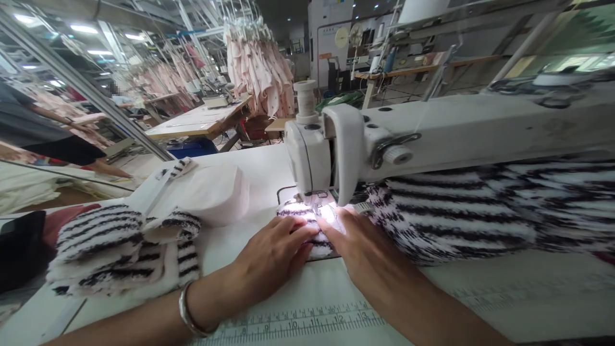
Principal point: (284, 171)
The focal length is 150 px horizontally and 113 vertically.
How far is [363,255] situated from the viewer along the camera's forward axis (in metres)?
0.157

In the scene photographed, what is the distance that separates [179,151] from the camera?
1.213m

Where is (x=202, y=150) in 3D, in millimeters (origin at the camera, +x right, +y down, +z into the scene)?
(-675, -226, 1232)

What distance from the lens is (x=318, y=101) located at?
2.868 m

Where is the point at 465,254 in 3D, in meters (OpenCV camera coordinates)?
(0.150, 0.091, 0.123)

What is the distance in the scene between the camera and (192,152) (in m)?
1.203

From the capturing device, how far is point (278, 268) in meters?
0.165

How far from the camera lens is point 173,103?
406.8cm

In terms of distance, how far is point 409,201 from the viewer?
0.154 m

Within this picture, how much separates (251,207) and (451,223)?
284 millimetres

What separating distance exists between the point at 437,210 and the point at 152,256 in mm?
359

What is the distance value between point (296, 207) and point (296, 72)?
6.598 m

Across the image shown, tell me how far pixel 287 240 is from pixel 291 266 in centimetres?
4.0

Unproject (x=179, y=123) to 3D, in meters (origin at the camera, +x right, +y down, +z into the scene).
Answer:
(-0.780, -0.466, 1.110)

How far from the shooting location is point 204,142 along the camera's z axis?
122.4cm

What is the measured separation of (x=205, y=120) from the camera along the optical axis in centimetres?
105.1
